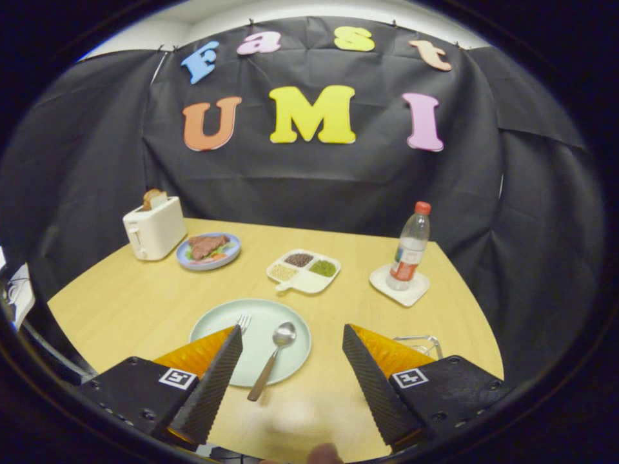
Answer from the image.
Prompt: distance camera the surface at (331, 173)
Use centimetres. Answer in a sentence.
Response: The depth of the surface at (331, 173) is 79.1 cm.

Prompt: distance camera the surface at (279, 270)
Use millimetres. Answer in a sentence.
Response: The distance from the camera to the surface at (279, 270) is 497 mm.

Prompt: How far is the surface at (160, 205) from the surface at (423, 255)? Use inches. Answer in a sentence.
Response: distance from the surface at (160, 205) to the surface at (423, 255) is roughly 33.6 in

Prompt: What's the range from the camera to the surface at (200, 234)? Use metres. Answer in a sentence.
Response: The surface at (200, 234) lies at roughly 0.641 m from the camera.

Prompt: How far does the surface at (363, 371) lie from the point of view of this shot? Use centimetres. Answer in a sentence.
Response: In camera coordinates, the surface at (363, 371) has a depth of 8.8 cm.

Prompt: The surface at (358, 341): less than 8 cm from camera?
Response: Nope

